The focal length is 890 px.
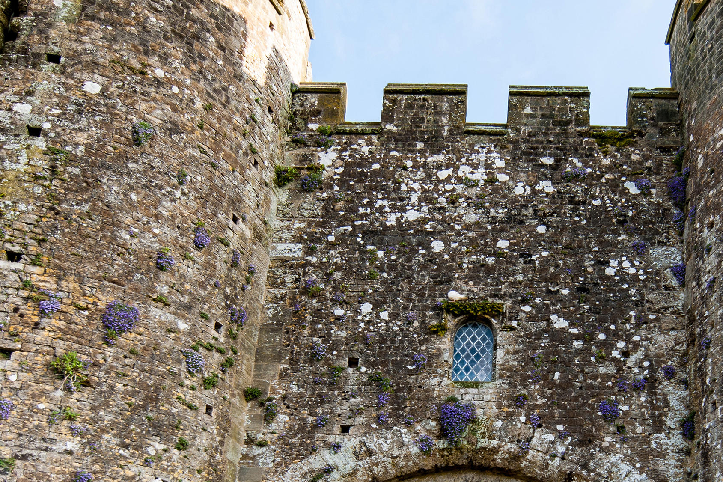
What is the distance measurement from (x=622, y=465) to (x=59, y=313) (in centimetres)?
696

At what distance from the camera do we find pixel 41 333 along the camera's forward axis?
10069 millimetres

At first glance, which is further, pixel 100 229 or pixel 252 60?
pixel 252 60

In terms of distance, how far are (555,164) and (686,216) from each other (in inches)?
81.3

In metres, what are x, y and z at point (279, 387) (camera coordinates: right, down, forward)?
(-1.07, 2.00, 12.20)

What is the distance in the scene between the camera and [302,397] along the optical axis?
39.6 ft

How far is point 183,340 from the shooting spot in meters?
11.1

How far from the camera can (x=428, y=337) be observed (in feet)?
39.8

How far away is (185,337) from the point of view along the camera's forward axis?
36.5 feet

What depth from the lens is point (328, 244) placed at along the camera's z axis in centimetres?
1305

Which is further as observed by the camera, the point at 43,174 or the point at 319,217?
the point at 319,217

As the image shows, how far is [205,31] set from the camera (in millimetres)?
12582

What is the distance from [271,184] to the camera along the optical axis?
13414 mm

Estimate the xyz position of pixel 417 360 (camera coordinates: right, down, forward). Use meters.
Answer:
(0.78, 1.62, 12.00)

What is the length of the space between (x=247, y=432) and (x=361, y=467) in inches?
64.0

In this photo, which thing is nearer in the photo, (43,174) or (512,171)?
(43,174)

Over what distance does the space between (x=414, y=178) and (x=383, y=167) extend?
51cm

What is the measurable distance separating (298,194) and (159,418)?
4241mm

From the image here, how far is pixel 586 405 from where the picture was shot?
11416 mm

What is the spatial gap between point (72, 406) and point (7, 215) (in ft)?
7.38

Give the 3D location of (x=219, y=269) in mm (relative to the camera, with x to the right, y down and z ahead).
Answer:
(-1781, 400, 11846)
